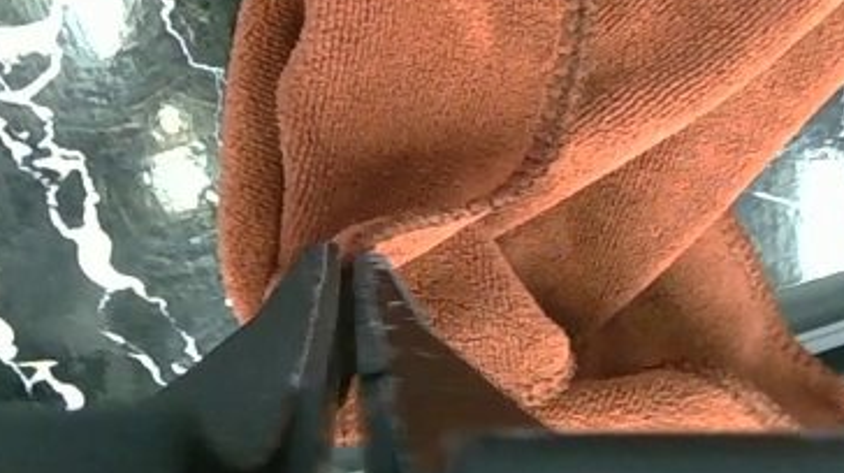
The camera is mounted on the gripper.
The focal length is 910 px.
Query: Along the gripper's pointing direction, how far is the fingertip plane from the brown towel @ (522, 59) in cm?
Result: 4.4 cm
Query: The brown towel @ (522, 59) is on the left or the right of the end effector?
Result: right
